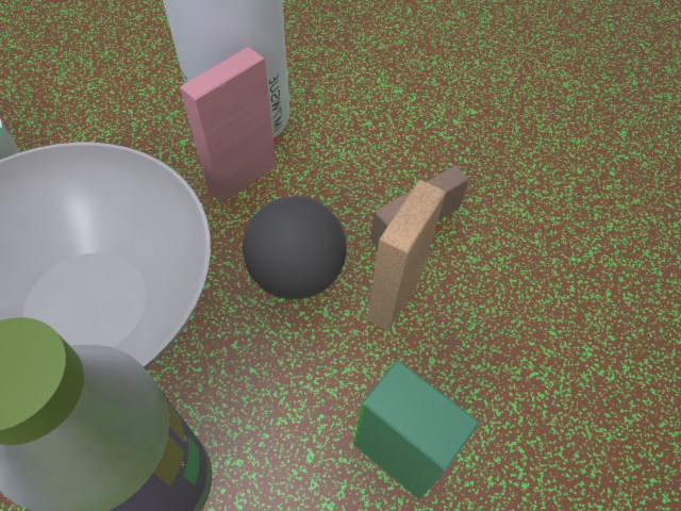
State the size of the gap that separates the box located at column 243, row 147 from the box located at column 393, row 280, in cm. 11.0
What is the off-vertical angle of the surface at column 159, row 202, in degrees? 40
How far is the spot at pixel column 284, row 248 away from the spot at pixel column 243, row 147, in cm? 8.8
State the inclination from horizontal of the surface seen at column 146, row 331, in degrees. 38
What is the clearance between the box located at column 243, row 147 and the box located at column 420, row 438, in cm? 16.2
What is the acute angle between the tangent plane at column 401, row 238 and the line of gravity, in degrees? 90
